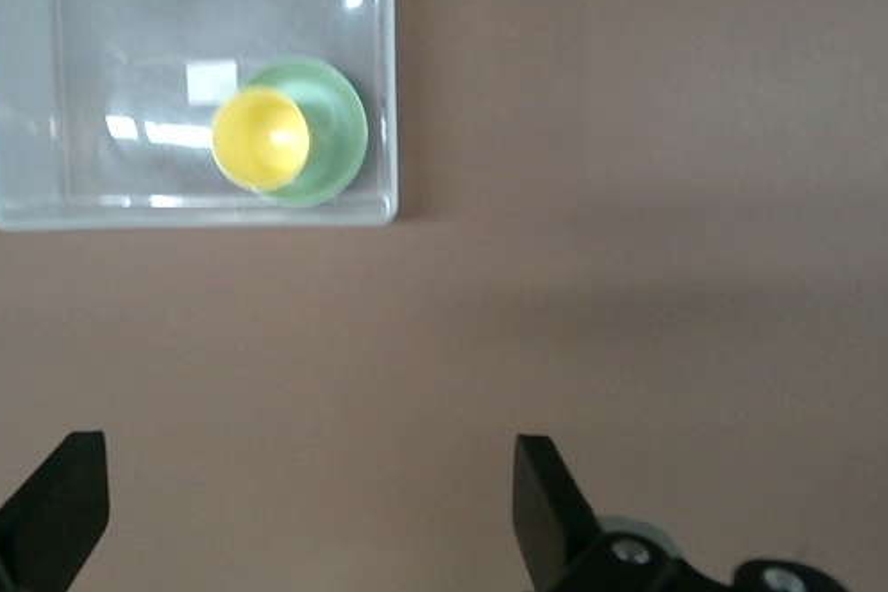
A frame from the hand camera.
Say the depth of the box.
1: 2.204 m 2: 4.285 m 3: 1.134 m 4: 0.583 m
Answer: 4
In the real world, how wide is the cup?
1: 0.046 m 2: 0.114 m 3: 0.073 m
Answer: 3
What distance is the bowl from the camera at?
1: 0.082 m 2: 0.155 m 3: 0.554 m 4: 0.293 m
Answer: 3
